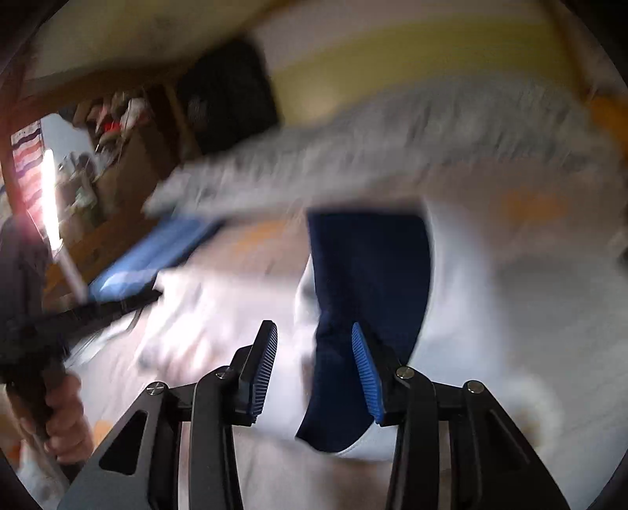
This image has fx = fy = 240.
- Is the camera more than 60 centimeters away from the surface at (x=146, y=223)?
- yes
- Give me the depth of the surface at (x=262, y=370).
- Estimated at 8.6 centimeters.
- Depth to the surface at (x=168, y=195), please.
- Looks like 67.2 centimeters.
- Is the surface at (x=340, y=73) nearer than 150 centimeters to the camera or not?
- yes
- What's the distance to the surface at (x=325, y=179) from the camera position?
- The surface at (x=325, y=179) sits about 63.6 centimeters away.
